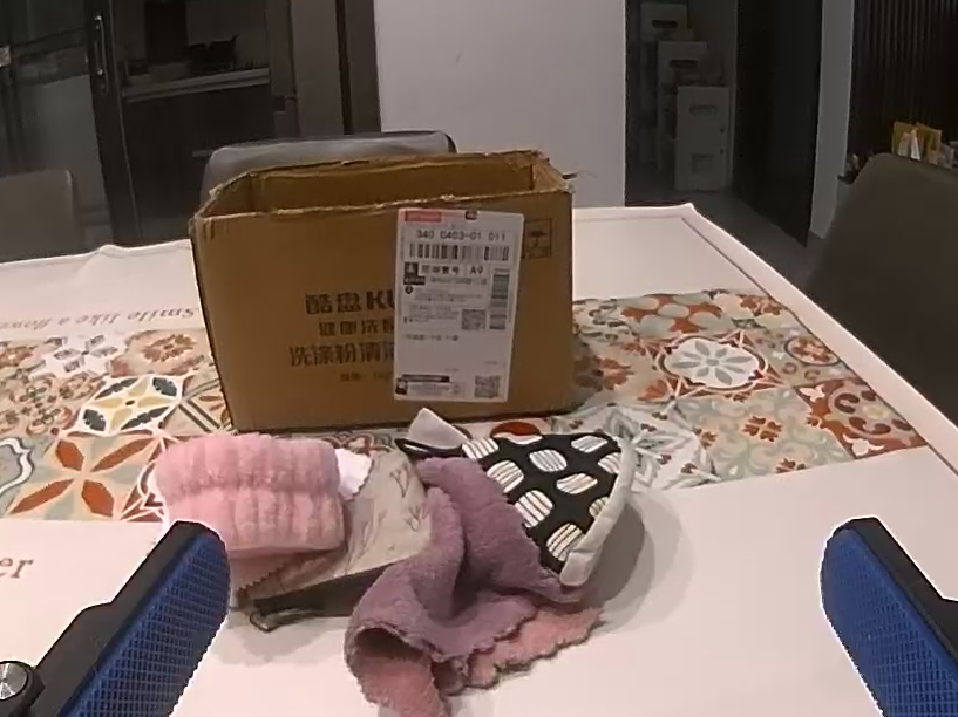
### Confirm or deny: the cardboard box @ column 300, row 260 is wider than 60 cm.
Nope

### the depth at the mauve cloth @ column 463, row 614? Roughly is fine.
~30 cm

